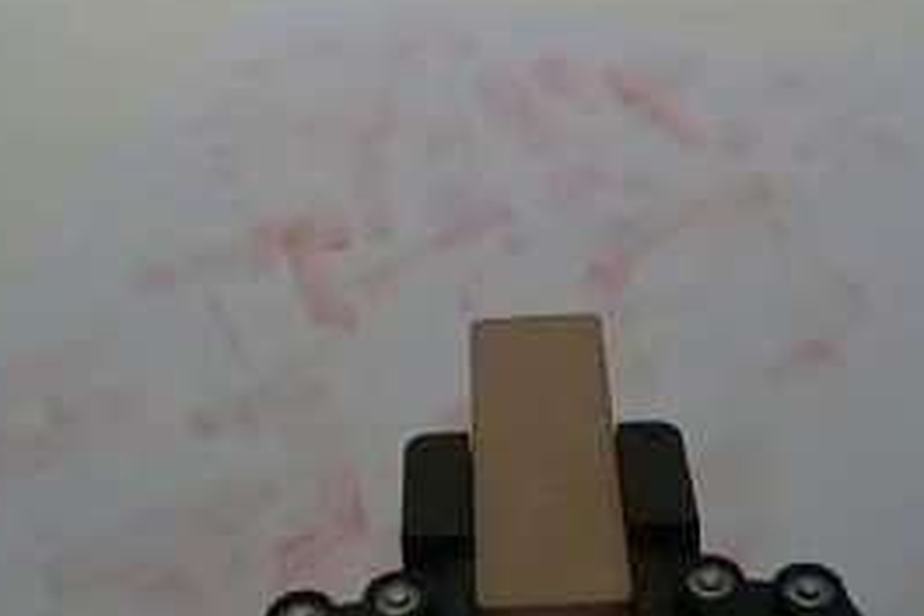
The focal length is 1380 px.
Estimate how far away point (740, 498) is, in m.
0.260
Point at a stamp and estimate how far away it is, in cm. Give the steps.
Location: (544, 519)
Opposite edges: (472, 535), (626, 531)
Span in the image = √((626 - 472)² + (535 - 531)²) = 154 px
True span ≈ 1.7 cm
Depth = focal length · true span / span in the image = 1380 · 1.7 / 154 = 15.2 cm
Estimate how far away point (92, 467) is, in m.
0.270
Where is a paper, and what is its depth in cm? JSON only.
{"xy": [372, 257], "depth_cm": 31.3}
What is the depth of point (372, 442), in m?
0.271
